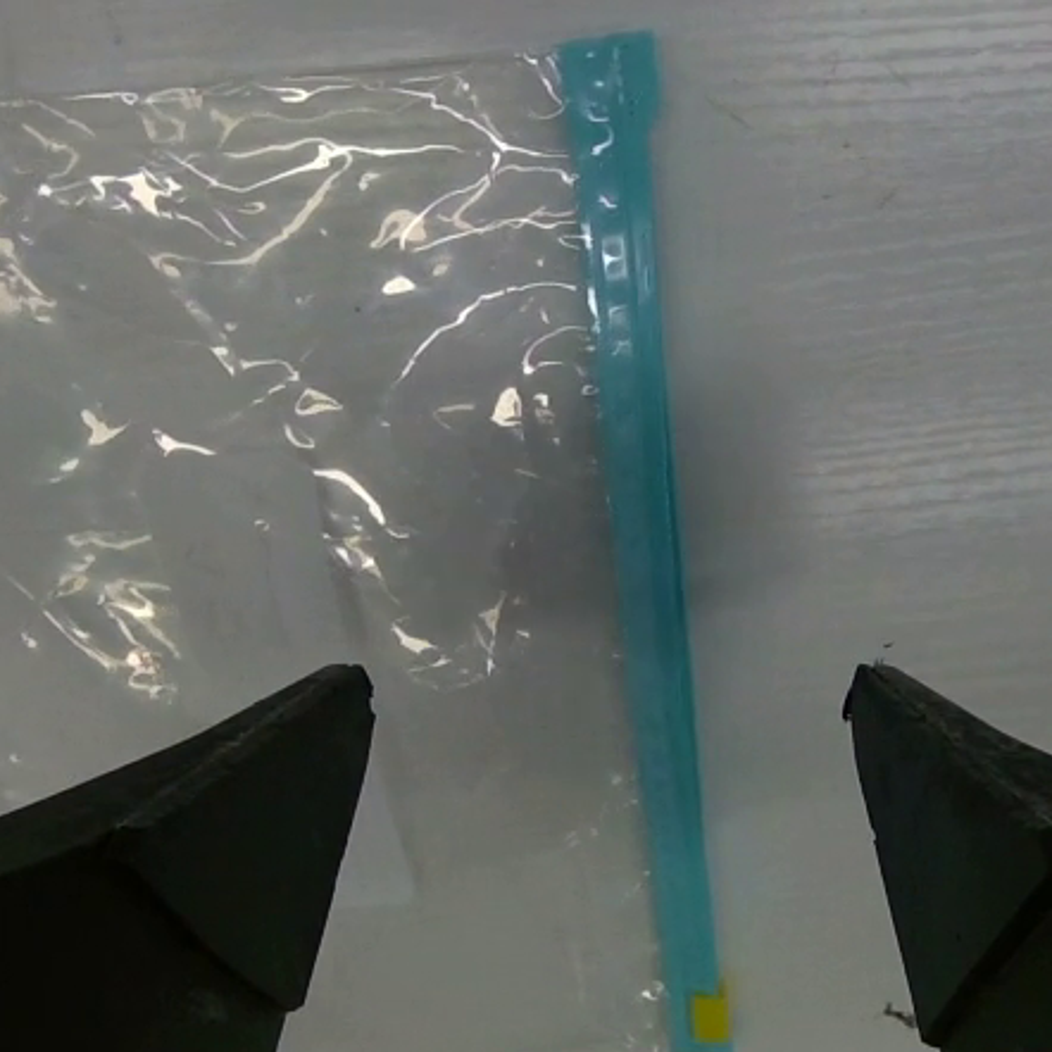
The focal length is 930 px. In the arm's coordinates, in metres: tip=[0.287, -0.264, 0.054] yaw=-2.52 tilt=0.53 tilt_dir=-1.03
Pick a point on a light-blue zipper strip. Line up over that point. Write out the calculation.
Light-blue zipper strip: at (608, 72)
Spot straight below the gripper: (606, 593)
Offset right in the picture ≈ 0.002 m
Offset up in the picture ≈ 0.092 m
Picture right, in the arm's axes = (cos(yaw), sin(yaw)) = (cos(-2.52), sin(-2.52)) = (-0.813, -0.582)
Picture up, in the arm's axes = (-sin(yaw), cos(yaw)) = (0.582, -0.813)
Move = offset right * picture right + offset up * picture up = 0.002 * (-0.813, -0.582) + 0.092 * (0.582, -0.813) = (0.052, -0.076) m
Goal = tip + move = (0.287, -0.264) + (0.052, -0.076) = (0.339, -0.340) m
Distance to move = sqrt(0.052^2 + (-0.076)^2) = 0.092 m
Lined up already (within 0.02 m)? 0.092 >= 0.02, so no
